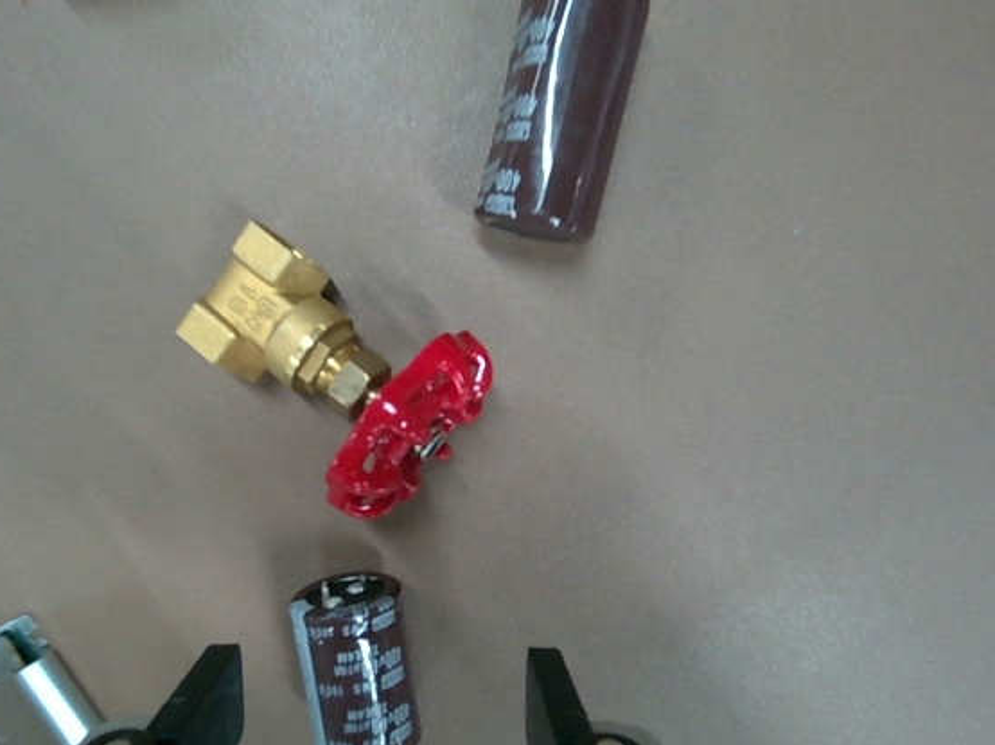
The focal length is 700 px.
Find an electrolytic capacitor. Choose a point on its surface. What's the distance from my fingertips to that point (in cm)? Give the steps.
Where the fingertips would meet: pixel (382, 701), depth ≈ 16.4 cm
Electrolytic capacitor: pixel (354, 670), depth ≈ 17.8 cm
Forward = object depth - fingertip depth = 17.8 - 16.4 = 1.4 cm
Right of the fingertips ≈ -0.8 cm
Down from the fingertips ≈ -0.3 cm
Straight-line distance = √(forward² + right² + down²) = √(1.4² + (-0.8)² + (-0.3)²) = 1.6 cm
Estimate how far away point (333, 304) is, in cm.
19.0
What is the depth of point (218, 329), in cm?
16.8
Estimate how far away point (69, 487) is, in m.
0.201
